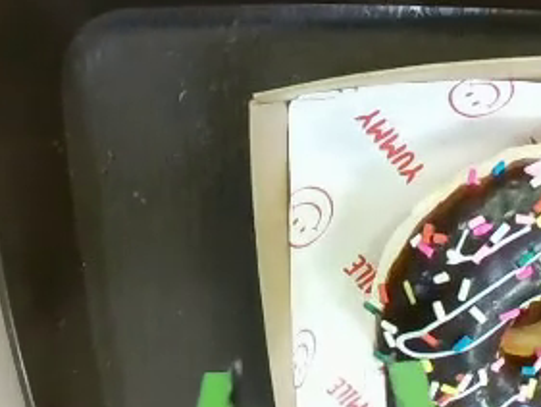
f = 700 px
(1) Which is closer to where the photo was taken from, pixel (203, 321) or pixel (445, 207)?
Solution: pixel (445, 207)
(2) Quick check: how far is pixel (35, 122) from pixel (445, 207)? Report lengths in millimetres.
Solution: 115 mm
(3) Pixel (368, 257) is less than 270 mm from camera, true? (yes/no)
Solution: yes
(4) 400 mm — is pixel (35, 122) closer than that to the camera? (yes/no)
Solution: yes
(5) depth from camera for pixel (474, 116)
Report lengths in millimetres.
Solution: 183 mm
